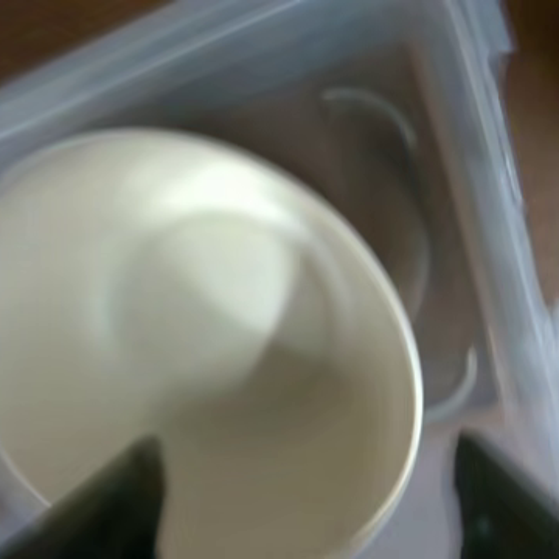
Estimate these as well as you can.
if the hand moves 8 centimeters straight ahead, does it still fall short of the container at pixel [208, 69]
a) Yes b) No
a)
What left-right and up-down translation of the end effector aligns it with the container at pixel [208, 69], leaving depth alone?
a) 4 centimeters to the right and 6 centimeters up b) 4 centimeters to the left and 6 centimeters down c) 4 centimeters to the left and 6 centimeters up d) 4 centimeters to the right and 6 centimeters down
c)
